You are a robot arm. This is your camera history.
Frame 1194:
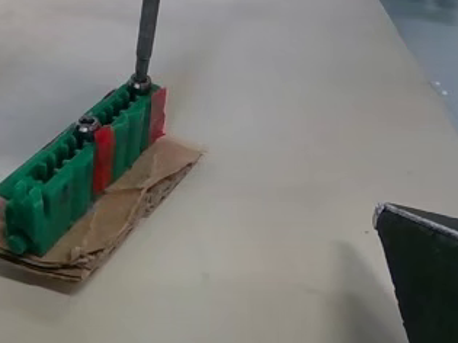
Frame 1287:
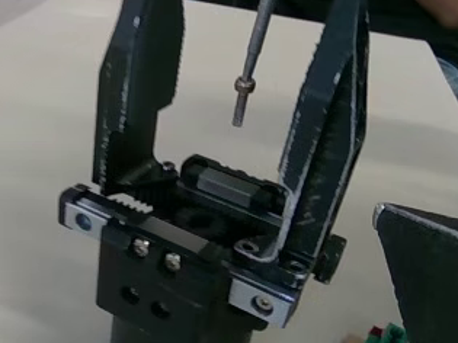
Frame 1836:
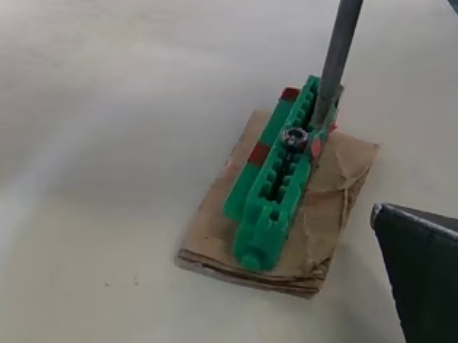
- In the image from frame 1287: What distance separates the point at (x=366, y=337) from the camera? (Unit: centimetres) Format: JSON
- {"result_cm": 21.6}
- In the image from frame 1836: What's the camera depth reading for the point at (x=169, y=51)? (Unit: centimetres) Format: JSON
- {"result_cm": 16.4}
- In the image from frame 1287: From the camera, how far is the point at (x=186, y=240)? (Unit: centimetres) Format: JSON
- {"result_cm": 15.2}
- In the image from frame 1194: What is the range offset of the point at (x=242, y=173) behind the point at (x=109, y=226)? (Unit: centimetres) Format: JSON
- {"result_cm": 2.1}
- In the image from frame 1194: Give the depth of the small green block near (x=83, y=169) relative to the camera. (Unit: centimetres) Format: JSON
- {"result_cm": 10.6}
